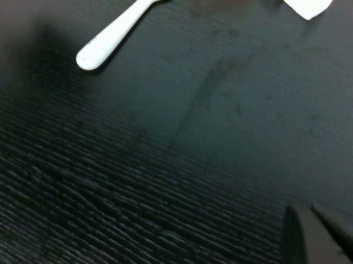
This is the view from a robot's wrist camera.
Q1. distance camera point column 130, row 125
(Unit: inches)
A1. Around 10.7 in

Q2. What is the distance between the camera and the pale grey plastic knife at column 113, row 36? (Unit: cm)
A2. Around 30.0 cm

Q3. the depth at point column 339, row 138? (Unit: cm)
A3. Around 27.0 cm

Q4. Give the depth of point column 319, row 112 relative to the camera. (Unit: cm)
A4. Around 27.8 cm

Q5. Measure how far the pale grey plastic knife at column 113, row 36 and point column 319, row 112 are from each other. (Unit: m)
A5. Around 0.189 m

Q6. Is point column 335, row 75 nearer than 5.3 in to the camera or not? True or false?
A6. False

